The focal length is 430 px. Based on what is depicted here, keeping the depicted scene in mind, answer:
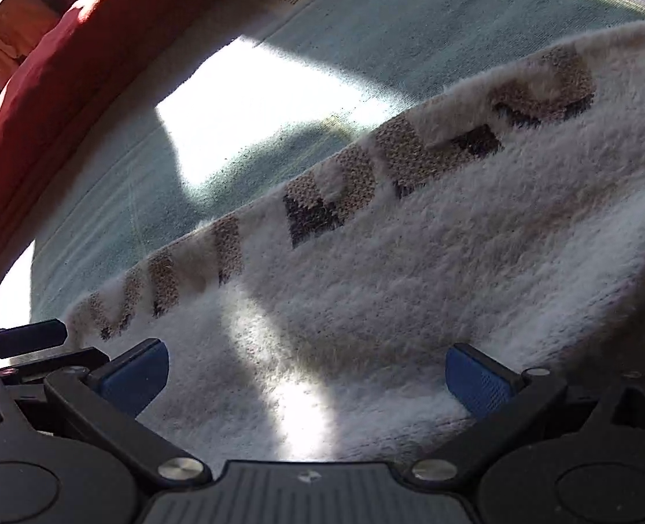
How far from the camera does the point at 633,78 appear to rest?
0.149 meters

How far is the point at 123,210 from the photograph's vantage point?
0.342m

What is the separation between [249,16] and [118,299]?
1.179 ft

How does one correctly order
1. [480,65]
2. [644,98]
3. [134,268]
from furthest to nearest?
[134,268]
[480,65]
[644,98]

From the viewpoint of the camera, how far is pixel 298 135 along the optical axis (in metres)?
0.268

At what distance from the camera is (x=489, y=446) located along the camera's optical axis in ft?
0.213

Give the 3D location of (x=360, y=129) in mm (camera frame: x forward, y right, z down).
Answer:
(240, 22, -76)

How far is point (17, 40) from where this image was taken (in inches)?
44.57

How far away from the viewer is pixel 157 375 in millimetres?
118

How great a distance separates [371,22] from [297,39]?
7.6 cm

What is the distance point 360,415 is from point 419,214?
3.41 inches

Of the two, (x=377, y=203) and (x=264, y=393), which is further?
(x=377, y=203)

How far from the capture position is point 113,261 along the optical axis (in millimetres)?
308

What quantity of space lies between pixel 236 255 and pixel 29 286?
344 mm

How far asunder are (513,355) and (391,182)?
9.9 centimetres

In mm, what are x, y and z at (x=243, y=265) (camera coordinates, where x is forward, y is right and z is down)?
(218, -40, 2)

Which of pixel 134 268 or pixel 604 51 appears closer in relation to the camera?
pixel 604 51

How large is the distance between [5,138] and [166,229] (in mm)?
453

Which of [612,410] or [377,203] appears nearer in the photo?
[612,410]

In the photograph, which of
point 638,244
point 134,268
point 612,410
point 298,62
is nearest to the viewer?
point 612,410

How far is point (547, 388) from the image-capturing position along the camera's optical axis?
8.2 centimetres

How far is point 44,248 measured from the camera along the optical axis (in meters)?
0.429

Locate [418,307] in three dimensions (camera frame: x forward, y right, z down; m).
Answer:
(0.162, 0.037, 0.017)
